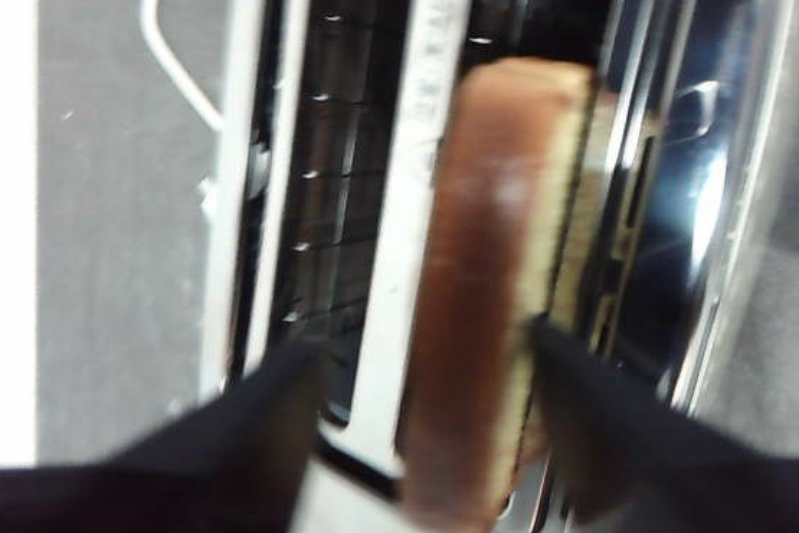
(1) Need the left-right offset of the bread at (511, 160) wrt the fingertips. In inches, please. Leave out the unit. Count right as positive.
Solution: 0.6
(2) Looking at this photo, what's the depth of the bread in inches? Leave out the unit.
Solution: 5.0
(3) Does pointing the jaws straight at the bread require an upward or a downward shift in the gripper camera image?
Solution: up
